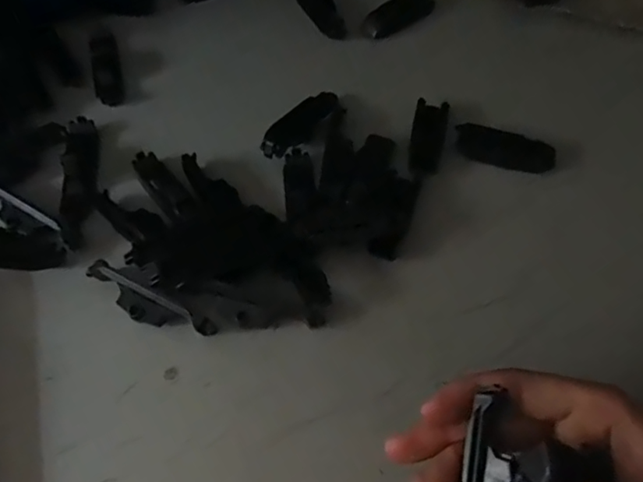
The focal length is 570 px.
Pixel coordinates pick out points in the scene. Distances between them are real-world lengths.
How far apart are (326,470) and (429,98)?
25.9 centimetres

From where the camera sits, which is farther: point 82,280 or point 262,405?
point 82,280

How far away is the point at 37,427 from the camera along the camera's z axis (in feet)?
0.960

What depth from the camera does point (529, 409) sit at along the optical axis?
230 millimetres

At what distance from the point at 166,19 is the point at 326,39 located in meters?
0.130

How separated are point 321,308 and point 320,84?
18.2cm

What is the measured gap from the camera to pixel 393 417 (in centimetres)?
29.3

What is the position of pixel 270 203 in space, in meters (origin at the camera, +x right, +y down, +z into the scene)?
(-0.031, -0.023, 0.353)

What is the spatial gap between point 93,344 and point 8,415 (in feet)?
0.169

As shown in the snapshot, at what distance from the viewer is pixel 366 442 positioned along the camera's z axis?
0.942 feet

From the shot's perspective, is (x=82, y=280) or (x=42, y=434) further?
(x=82, y=280)

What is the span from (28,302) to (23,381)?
0.048 metres

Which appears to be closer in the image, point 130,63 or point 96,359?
point 96,359

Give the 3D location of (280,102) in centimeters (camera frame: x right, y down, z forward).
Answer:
(-2.9, -9.9, 40.8)

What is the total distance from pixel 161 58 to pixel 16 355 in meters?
0.236

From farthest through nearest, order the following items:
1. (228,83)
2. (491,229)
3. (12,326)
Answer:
1. (228,83)
2. (491,229)
3. (12,326)

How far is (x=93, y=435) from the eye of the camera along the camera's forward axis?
0.293m

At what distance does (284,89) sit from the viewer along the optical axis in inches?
16.34

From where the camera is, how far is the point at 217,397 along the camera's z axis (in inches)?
11.83

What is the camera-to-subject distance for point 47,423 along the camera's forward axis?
0.294 meters

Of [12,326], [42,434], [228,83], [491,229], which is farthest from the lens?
[228,83]

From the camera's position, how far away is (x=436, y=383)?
0.997ft

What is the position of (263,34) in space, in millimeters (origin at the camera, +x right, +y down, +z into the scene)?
(-46, -162, 447)
